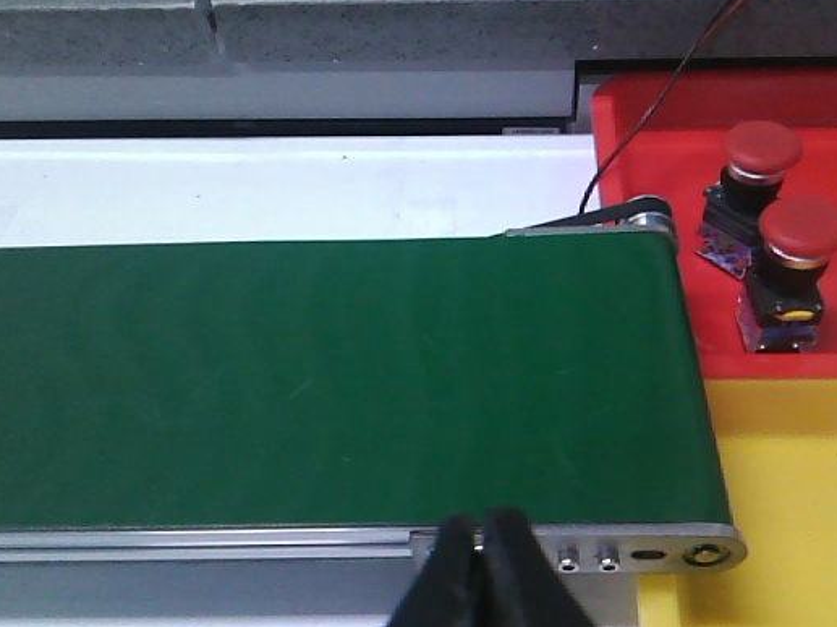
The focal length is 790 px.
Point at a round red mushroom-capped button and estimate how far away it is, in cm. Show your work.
Pixel: (763, 148)
Endpoints: (726, 148), (802, 148)
Span in pixels = 802 - 726 = 76 px
Physical span ≈ 3.6 cm
Distance from the camera = focal length · physical span / span in pixels = 790 · 3.6 / 76 = 37.4 cm
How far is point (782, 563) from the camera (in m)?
0.330
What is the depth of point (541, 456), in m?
0.291
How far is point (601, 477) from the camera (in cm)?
28.3
